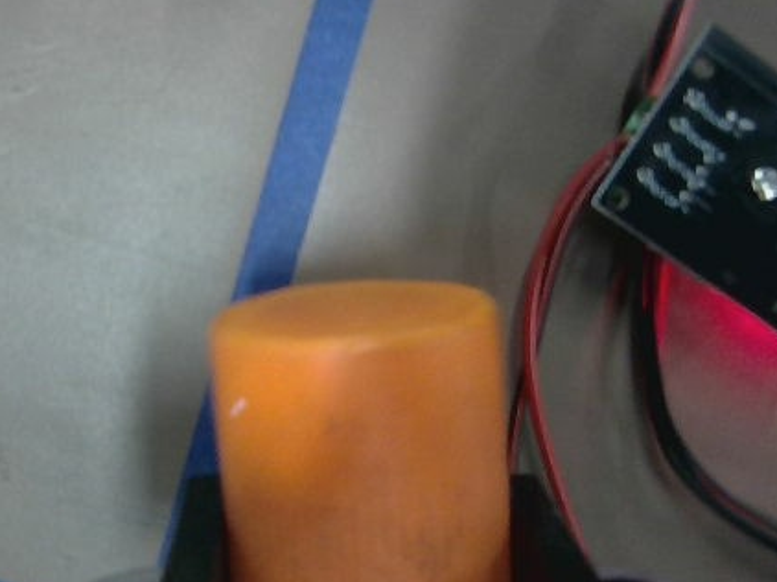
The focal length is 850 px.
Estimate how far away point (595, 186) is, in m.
0.145
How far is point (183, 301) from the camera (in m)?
0.160
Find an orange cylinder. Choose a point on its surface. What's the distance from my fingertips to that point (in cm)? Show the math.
Where the fingertips would meet: pixel (360, 523), depth ≈ 16.0 cm
Orange cylinder: pixel (359, 402), depth ≈ 11.3 cm
Ahead = object depth − fingertip depth = 11.3 − 16.0 = -4.7 cm
Right of the fingertips ≈ -0.4 cm
Down from the fingertips ≈ -3.3 cm
Distance = √(ahead² + right² + down²) = √((-4.7)² + (-0.4)² + (-3.3)²) = 5.8 cm
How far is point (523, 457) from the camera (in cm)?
16.2
